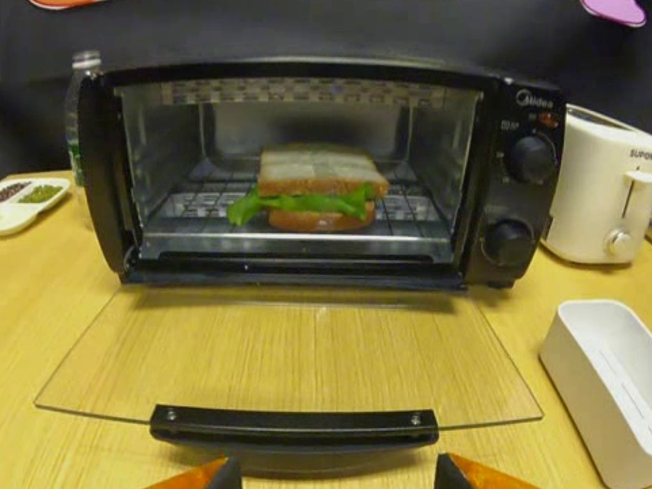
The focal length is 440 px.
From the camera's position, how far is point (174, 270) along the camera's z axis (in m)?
0.304

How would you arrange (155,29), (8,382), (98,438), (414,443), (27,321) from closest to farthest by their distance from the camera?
(414,443)
(98,438)
(8,382)
(27,321)
(155,29)

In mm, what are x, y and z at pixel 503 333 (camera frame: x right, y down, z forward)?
(125, 70, 281)

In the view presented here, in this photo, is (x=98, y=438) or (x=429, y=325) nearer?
(x=98, y=438)

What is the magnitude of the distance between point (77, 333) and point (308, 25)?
0.565 metres

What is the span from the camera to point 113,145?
0.263m

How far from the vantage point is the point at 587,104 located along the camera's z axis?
0.618 metres

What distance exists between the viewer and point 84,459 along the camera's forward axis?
0.175 metres

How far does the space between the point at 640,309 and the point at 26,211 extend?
0.657 metres

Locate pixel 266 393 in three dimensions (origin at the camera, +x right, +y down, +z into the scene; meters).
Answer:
(-0.035, 0.095, 0.230)

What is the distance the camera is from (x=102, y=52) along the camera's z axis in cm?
56.6

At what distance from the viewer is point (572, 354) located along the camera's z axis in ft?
0.696

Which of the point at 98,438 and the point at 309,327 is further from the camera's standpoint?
the point at 309,327

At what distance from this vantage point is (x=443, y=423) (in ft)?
0.689

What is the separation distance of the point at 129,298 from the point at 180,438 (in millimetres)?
177

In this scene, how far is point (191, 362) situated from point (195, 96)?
7.57 inches

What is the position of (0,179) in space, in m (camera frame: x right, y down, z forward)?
(-0.620, -0.157, 0.647)

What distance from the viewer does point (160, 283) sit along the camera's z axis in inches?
12.05

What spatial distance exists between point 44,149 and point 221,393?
2.186ft

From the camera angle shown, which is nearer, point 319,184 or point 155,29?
point 319,184

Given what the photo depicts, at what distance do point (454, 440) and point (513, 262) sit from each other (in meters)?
0.148

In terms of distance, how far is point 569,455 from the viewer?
0.598ft

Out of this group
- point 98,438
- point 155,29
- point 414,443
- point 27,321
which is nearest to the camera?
point 414,443
